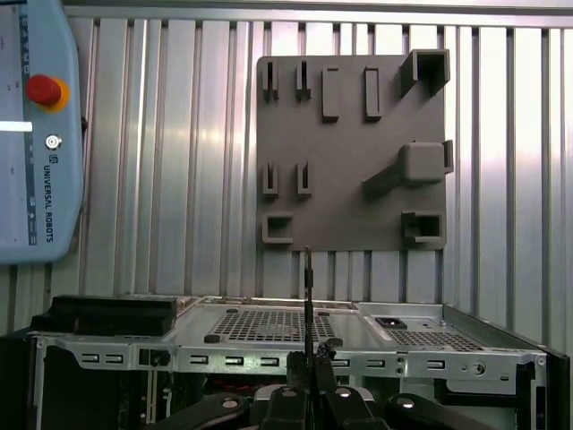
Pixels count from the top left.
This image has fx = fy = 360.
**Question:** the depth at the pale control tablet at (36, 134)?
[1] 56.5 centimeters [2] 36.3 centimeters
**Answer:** [2]

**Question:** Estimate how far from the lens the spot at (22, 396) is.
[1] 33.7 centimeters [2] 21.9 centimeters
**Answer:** [2]

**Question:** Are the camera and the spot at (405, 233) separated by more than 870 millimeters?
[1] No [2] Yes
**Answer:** [1]

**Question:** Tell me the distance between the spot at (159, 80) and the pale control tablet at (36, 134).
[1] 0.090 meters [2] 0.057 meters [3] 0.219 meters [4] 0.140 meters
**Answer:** [4]

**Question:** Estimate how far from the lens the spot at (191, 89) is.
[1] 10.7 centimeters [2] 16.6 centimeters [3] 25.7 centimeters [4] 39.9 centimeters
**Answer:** [4]

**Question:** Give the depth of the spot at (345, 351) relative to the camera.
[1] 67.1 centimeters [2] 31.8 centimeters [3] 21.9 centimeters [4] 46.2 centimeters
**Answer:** [3]

